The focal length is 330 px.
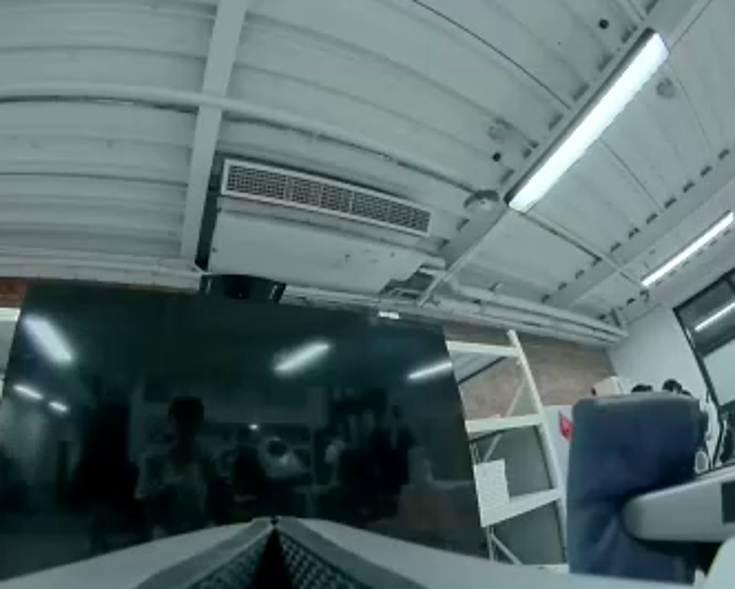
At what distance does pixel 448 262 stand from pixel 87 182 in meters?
2.522

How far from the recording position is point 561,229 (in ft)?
9.835

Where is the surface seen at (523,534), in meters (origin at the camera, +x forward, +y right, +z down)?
(1.778, 1.067, 1.413)

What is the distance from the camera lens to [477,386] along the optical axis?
2.692 meters

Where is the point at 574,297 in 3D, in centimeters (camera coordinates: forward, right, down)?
(379.6, 236.4, -2.6)

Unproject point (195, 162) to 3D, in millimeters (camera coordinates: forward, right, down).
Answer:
(1441, -776, -664)

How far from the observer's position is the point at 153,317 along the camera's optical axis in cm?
64.9

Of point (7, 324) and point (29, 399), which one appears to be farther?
point (7, 324)

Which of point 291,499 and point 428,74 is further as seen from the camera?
point 428,74

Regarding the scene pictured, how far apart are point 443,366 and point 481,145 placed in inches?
62.19

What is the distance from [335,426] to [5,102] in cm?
206.2

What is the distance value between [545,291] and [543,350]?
0.658m

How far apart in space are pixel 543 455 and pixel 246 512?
1901 millimetres

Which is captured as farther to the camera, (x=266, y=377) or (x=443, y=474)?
(x=443, y=474)

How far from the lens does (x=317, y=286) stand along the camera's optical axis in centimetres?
227.0

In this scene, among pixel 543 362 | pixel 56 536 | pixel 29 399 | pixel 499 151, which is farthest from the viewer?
pixel 543 362

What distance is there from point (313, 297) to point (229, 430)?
5.451 feet

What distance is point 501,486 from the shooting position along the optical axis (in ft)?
4.781

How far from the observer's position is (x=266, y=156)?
1.777 meters

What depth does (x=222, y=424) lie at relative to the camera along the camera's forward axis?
61.5 centimetres

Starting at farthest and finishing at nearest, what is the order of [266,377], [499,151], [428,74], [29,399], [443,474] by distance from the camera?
[499,151] → [428,74] → [443,474] → [266,377] → [29,399]

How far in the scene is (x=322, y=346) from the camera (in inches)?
33.99

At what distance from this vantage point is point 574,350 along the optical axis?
13.964 ft
